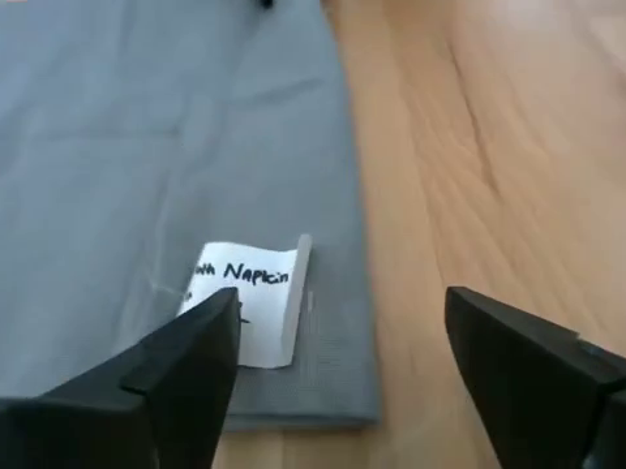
The left/right displacement of the white tag at (265, 272) relative to the tool tip is 0.022 m to the left.
Along the camera's viewing axis, the white tag at (265, 272) is 0.135 m out.
